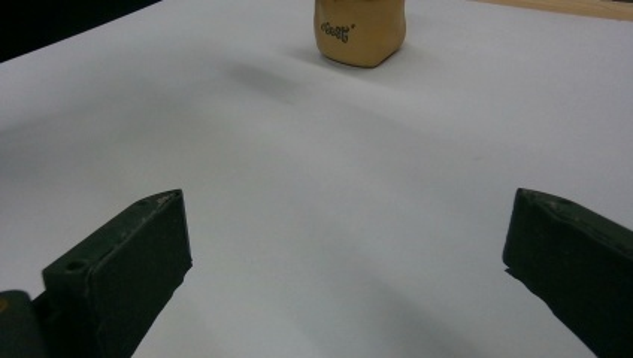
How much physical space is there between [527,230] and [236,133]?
215 mm

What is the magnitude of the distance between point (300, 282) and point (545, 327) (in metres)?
0.105

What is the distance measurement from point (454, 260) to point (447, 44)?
227 mm

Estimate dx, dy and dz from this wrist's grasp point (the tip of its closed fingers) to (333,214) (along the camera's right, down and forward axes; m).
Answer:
(0.001, 0.014, 0.073)

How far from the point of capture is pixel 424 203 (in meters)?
0.181

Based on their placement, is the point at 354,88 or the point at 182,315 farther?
the point at 354,88

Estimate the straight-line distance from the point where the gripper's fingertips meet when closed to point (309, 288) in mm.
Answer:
66

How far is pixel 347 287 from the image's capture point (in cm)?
15.5

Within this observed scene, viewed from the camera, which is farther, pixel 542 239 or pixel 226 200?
pixel 226 200

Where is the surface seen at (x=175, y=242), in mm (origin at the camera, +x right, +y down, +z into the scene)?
(-37, 17, 85)

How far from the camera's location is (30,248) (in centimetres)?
20.7

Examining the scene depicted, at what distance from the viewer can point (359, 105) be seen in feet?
0.837

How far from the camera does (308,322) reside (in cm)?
14.6

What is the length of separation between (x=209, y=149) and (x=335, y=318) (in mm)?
160

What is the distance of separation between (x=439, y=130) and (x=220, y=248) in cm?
16.0

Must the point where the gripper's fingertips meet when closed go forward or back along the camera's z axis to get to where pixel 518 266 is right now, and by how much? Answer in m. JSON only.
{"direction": "back", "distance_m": 0.027}

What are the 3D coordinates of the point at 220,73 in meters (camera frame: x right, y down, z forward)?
(-0.098, -0.108, 0.332)

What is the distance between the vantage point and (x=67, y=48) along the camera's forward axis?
18.31 inches

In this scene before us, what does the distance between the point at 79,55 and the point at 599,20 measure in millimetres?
593

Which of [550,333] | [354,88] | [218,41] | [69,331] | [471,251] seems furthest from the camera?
[218,41]

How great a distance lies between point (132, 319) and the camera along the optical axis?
6.8 cm

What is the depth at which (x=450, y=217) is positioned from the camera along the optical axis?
0.172m

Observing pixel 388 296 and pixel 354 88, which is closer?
pixel 388 296

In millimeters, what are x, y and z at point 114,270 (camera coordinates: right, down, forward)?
(-39, 18, 63)

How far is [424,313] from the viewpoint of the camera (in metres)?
0.140

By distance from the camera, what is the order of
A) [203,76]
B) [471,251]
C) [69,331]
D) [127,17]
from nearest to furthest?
[69,331]
[471,251]
[203,76]
[127,17]

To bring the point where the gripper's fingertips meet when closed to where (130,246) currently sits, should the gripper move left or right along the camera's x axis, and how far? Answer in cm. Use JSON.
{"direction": "left", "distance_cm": 4.7}
